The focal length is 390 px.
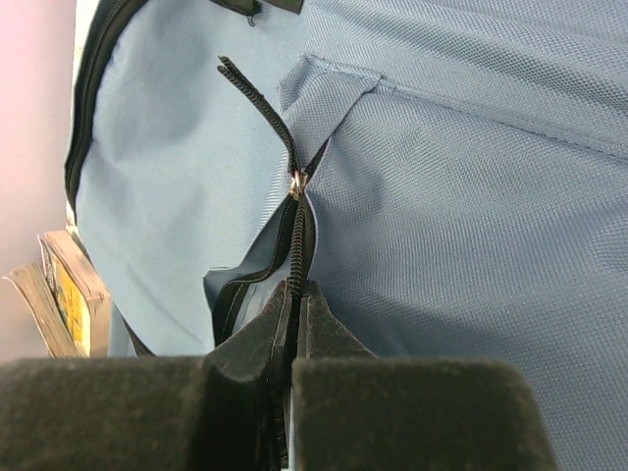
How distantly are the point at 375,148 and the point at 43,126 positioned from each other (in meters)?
0.638

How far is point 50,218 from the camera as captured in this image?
64.3 cm

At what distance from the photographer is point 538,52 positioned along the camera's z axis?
0.117 meters

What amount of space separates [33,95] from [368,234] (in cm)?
63.7

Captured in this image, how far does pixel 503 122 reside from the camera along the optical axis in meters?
0.128

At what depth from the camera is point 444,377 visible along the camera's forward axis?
3.2cm

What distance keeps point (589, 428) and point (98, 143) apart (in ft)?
1.011

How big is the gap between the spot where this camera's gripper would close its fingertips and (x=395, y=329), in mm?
41

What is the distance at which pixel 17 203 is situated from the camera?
0.602 metres

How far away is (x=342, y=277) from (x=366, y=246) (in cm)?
1.7

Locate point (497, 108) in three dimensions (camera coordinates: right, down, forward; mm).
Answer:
(60, -43, 127)

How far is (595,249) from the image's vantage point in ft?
0.374

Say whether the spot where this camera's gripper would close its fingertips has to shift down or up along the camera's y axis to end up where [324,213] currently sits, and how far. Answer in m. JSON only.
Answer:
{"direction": "up", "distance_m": 0.030}

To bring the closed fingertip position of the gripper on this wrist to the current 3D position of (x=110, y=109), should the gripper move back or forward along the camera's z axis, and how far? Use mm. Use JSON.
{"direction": "forward", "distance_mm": 103}

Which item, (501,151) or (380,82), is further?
(380,82)

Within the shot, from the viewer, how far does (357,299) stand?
0.160 m

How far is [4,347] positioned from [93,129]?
25.41 inches

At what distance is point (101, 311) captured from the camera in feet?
1.599

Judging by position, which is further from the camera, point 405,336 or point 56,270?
point 56,270

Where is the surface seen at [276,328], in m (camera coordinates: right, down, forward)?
(-0.010, 0.022, 0.094)

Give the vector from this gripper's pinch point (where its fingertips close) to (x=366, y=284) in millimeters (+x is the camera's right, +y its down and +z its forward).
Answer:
(26, -1, 8)

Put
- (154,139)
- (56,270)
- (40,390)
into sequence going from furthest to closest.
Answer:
(56,270), (154,139), (40,390)

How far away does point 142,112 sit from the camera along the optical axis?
0.893ft

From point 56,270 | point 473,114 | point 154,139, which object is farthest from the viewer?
point 56,270

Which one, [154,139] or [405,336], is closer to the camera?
[405,336]

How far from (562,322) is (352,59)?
124 mm

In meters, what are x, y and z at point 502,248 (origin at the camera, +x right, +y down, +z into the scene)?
(0.062, 0.003, 0.128)
